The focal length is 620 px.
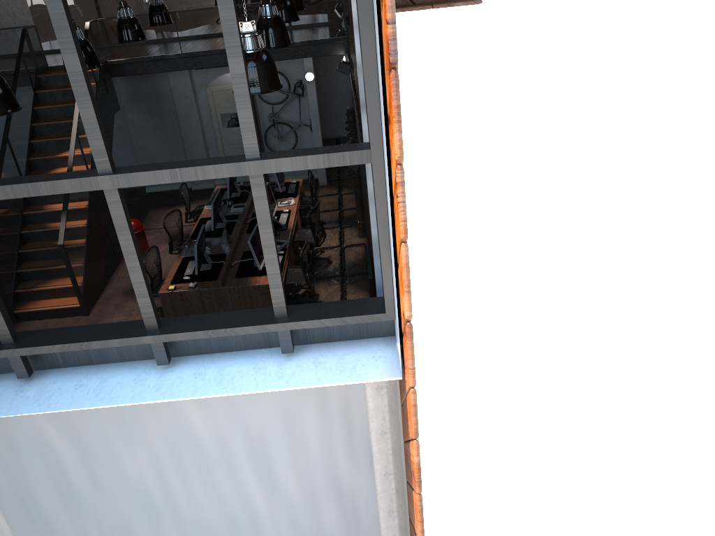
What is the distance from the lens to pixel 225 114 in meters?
13.7

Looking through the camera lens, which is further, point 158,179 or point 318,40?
point 318,40

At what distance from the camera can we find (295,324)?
115 inches

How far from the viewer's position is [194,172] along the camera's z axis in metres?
2.58

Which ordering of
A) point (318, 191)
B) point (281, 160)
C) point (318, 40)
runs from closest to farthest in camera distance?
point (281, 160) → point (318, 40) → point (318, 191)

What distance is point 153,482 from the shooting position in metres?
3.94

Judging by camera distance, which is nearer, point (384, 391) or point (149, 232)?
point (384, 391)

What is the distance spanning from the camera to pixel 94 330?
3.01 metres

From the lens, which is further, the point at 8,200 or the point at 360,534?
the point at 8,200

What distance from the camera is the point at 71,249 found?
9501 mm

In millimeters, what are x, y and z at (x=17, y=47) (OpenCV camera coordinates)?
(-6314, -4100, 11487)

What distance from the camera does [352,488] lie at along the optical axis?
13.2ft

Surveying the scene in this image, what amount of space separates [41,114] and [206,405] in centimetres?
952

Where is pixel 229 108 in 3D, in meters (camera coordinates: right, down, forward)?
(-2.83, -3.52, 13.67)

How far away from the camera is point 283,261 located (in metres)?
9.23

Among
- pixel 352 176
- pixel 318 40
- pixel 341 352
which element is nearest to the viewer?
pixel 341 352

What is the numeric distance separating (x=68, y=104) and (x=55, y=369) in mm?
9249

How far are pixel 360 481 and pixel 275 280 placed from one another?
5.87 feet

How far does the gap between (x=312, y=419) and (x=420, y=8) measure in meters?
2.94

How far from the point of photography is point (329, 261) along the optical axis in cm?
1060

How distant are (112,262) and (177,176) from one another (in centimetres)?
960

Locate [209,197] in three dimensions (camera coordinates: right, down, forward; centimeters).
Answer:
(-333, -159, 1388)

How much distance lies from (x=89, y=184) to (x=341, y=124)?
48.2ft
